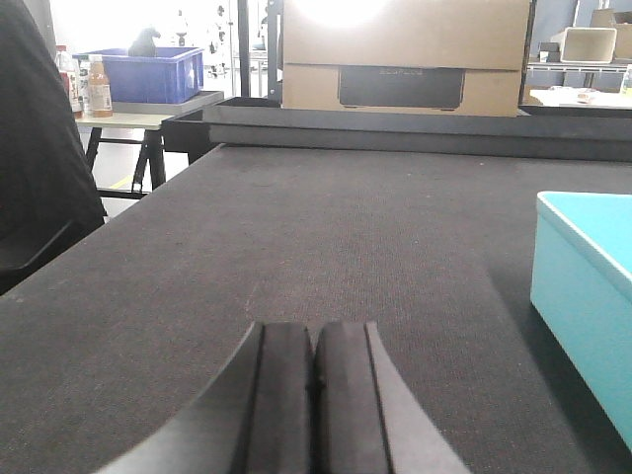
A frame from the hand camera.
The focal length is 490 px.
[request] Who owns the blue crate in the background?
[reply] Can't tell from the photo
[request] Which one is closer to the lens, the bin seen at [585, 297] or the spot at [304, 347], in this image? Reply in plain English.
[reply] The spot at [304, 347] is closer to the camera.
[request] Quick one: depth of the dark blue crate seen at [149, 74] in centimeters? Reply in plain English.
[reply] Somewhere near 141.9 centimetres.
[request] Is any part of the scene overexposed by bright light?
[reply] Yes, at the top center
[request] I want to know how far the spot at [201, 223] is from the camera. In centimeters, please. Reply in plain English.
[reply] 61.4 centimetres from the camera.
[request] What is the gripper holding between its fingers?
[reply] The gripper isn't holding anything.
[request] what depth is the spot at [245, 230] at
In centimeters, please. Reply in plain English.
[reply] Maybe 59.4 centimetres.
